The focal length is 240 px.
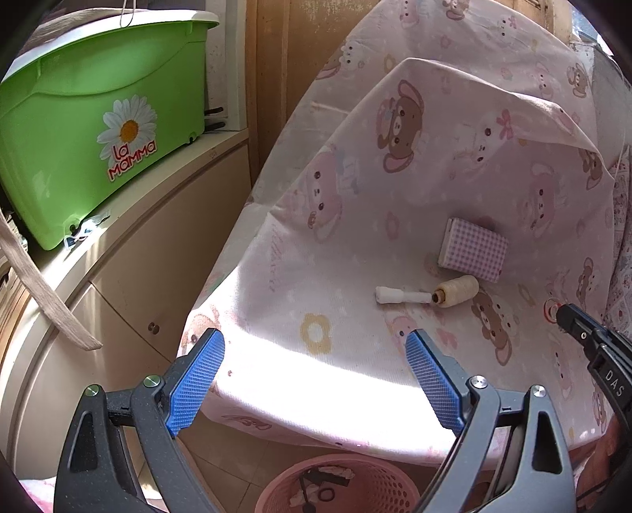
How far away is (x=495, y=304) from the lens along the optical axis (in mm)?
208

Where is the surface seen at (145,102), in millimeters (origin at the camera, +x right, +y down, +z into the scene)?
(-254, -242, 236)

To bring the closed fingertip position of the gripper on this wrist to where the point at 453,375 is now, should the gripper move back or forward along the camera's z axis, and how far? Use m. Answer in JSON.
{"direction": "back", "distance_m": 0.059}

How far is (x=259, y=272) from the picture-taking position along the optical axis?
19.1 cm

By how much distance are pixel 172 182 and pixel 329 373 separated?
35.0cm

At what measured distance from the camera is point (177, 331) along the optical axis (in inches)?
16.85

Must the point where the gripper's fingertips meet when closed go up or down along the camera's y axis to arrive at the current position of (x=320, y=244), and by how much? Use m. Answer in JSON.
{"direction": "up", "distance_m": 0.053}

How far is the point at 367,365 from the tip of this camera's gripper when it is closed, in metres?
0.07

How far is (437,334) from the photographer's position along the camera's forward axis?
0.18 meters

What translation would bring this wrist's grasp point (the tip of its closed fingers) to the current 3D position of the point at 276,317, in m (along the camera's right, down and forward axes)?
(-0.030, 0.008, 0.059)

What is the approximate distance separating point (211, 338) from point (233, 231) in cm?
18.3

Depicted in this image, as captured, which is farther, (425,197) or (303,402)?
(425,197)

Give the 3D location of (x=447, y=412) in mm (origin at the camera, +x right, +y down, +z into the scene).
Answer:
(46, 51, 63)

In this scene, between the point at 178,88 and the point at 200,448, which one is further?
the point at 200,448

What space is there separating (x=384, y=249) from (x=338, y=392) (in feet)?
0.48

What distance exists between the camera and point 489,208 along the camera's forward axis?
0.21 metres

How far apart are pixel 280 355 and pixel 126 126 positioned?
0.37m

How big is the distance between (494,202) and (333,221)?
0.18 m

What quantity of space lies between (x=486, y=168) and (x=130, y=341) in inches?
21.38

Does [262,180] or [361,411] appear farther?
[262,180]

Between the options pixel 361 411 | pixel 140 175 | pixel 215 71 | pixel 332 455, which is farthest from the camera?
pixel 215 71

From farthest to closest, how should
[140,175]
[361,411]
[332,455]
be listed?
[140,175]
[332,455]
[361,411]

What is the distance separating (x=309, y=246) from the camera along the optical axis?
0.22 metres

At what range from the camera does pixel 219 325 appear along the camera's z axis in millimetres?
170

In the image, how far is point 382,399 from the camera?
147 millimetres

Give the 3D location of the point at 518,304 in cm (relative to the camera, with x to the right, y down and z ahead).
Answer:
(24.0, 4.9, 20.7)

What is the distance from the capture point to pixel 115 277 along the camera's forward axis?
0.26m
